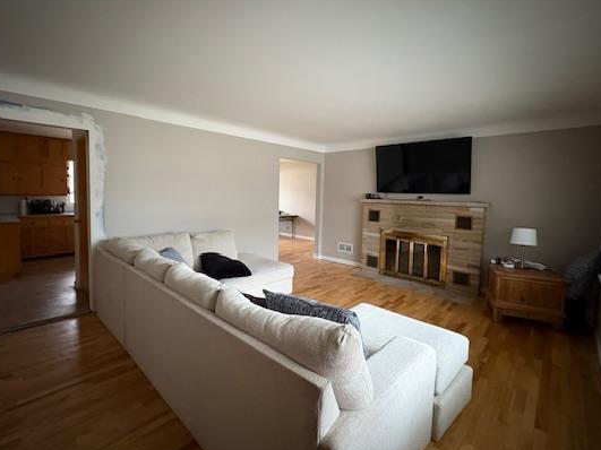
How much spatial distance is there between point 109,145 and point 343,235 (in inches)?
166

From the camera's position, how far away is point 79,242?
11.2ft

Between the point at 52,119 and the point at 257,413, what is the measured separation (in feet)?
10.6

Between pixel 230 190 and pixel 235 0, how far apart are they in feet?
9.95

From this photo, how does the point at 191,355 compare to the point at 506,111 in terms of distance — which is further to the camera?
the point at 506,111

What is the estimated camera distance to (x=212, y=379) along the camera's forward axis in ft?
4.64

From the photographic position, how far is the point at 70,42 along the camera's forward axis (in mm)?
1761

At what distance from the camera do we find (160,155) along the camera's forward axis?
341 cm

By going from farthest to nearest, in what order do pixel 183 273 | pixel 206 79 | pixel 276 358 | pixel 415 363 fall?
pixel 206 79
pixel 183 273
pixel 415 363
pixel 276 358

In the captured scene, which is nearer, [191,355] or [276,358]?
[276,358]

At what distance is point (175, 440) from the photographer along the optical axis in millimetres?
1607

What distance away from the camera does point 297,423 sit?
1039mm

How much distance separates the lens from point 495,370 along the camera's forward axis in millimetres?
2470

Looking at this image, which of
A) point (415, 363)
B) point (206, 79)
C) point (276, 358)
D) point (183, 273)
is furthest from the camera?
point (206, 79)

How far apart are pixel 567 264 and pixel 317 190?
387 cm

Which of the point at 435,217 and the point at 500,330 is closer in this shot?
the point at 500,330

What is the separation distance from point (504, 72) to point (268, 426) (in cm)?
287

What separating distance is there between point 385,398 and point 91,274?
3169 millimetres

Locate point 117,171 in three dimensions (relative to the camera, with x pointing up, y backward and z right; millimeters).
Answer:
(622, -3054, -2109)

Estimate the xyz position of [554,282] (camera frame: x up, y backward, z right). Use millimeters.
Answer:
(-569, -3149, 2580)

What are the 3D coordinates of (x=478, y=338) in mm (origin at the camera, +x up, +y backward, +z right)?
(-1101, -2989, 1723)

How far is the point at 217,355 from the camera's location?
1.36m

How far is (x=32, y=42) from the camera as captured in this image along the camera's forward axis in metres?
1.74
